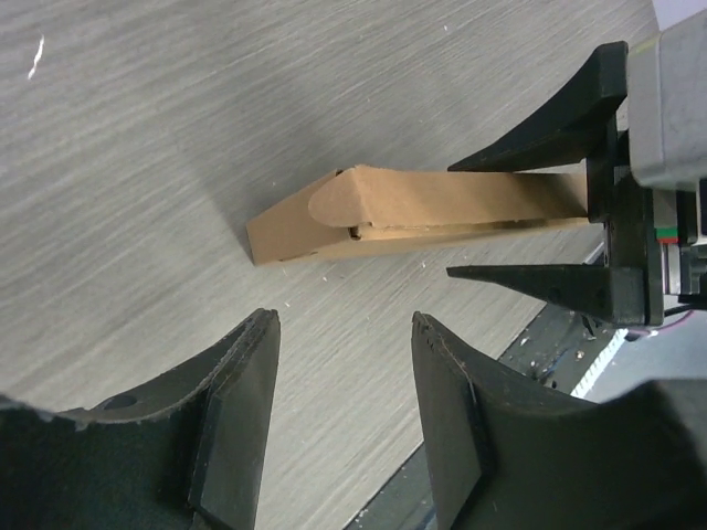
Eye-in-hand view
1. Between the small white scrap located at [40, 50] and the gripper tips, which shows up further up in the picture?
The small white scrap located at [40, 50].
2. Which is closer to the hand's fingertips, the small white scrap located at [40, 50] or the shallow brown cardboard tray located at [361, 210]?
The shallow brown cardboard tray.
